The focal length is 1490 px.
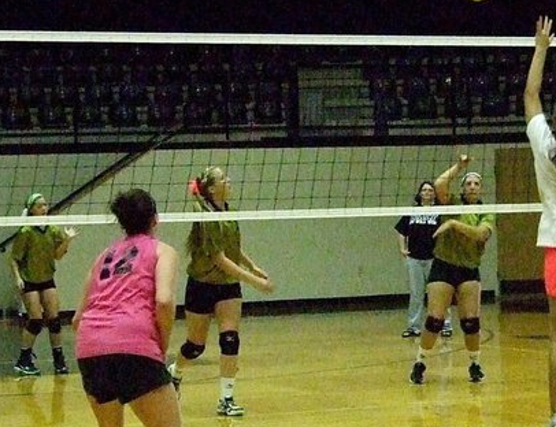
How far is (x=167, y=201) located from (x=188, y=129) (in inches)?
54.2

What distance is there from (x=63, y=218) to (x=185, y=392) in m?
3.50

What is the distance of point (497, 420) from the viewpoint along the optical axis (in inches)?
388

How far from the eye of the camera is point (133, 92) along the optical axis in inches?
882

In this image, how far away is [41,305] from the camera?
13.9 meters

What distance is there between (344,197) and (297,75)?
209 cm

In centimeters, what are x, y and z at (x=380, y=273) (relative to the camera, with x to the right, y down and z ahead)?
(165, 96, 2414)

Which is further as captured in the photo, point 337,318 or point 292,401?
point 337,318

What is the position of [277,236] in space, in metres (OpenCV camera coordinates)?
(-0.01, 0.35, 23.27)

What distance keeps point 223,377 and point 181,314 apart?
12.5 m

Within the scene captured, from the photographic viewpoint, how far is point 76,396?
1219 centimetres

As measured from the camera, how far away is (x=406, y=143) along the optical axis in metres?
22.5

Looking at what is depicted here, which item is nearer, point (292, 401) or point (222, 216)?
point (222, 216)

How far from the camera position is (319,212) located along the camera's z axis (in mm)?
9145

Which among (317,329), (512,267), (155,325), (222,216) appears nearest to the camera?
(155,325)

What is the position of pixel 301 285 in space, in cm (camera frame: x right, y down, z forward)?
(38, 114, 2362)

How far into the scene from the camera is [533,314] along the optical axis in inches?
814

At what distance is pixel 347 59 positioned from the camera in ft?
80.6

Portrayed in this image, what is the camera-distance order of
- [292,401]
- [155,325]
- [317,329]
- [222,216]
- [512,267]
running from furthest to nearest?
[512,267] > [317,329] > [292,401] > [222,216] > [155,325]

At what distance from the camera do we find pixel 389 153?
22878 mm

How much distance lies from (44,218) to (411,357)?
586cm

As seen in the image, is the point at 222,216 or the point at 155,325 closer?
the point at 155,325

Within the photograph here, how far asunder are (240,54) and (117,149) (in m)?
2.37
